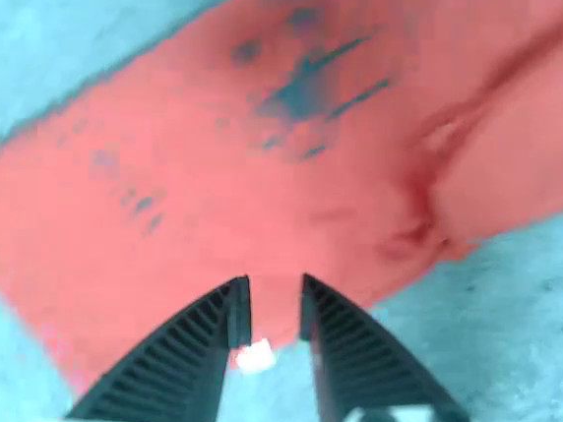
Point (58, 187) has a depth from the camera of 0.21 metres.
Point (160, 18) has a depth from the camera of 0.18 metres.
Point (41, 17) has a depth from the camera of 0.18 metres.
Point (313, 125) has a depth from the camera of 0.20 metres.
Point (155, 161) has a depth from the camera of 0.20 metres.
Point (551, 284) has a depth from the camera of 0.22 metres.
